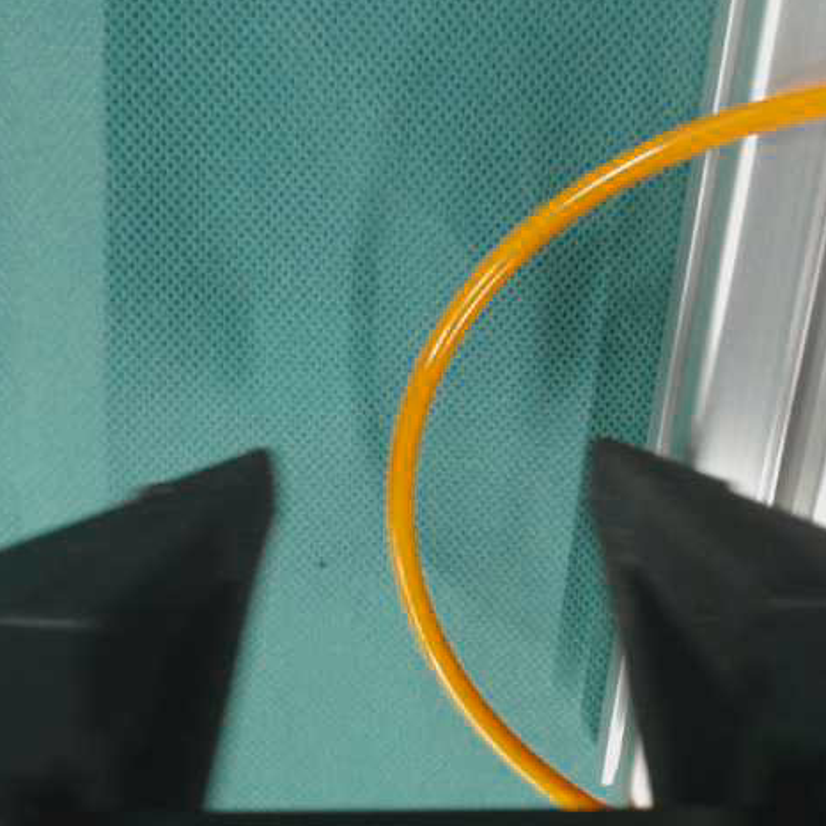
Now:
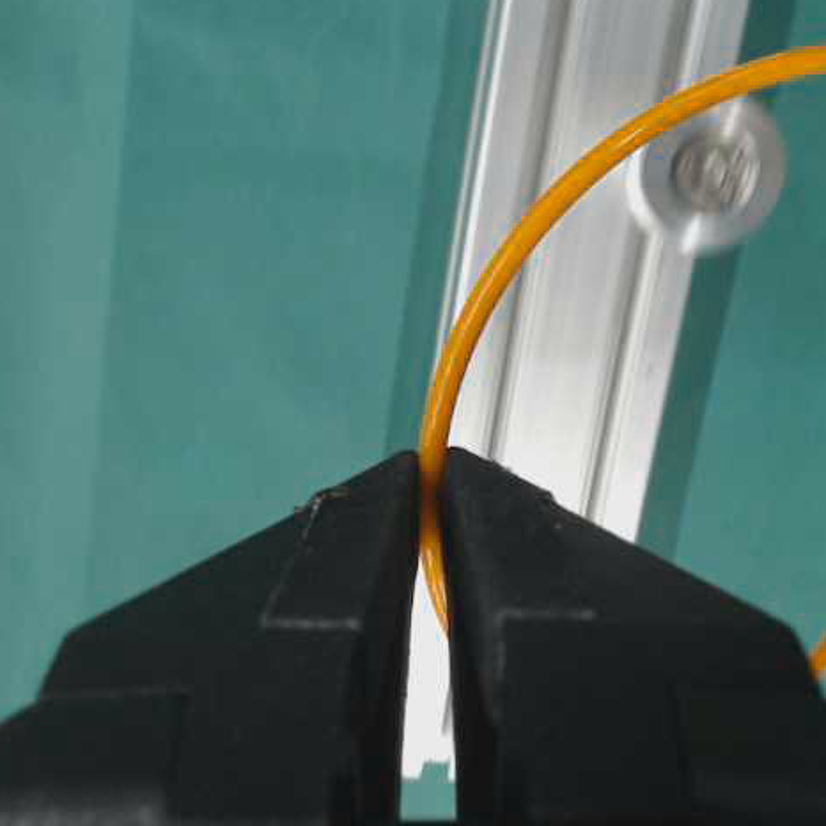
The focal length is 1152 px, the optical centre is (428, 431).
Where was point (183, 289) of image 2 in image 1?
[259, 32]
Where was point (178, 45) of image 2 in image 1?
out of view
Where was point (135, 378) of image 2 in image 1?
[184, 200]
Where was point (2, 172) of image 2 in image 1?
out of view
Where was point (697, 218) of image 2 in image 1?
out of view
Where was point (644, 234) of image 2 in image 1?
out of view
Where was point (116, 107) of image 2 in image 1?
out of view
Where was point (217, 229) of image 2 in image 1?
out of view
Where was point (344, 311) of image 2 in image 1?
[548, 63]
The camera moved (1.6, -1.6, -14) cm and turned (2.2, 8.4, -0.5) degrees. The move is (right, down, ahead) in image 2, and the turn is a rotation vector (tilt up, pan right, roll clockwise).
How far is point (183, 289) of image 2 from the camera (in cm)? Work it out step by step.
Match in image 1: (259, 32)
Lens distortion: small
Corrected for the turn = (259, 32) rotated by (-2.2, -8.4, 0.5) degrees = (88, 67)
Parallax in y = 67 − 289 = -222 px
Pixels from centre = 67 − 431 = -364 px
Depth = (focal length × move down − pixels from centre × move ahead) / parallax = (1152 × (-1.6) − (-364) × (-14)) / (-222) = (-1843.2 − 5096) / (-222) = -6939.2 / (-222) = 31.3 cm
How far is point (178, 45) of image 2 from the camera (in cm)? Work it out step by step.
Match in image 1: out of view, so can't triangulate
Depth ≈ 28.9 cm
